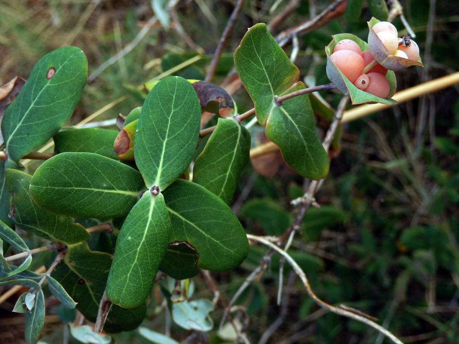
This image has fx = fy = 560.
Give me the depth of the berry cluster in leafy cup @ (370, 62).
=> Maybe 15.6 centimetres.
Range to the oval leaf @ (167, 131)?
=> Looks like 17.2 centimetres.
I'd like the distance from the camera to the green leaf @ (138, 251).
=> Around 16.1 centimetres.
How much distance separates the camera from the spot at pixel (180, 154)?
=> It's roughly 17.2 centimetres from the lens.
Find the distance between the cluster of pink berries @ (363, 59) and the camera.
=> I'd estimate 15.5 centimetres.
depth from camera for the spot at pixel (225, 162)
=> Roughly 18.1 centimetres.
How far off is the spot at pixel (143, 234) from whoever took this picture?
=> 16.2 centimetres.
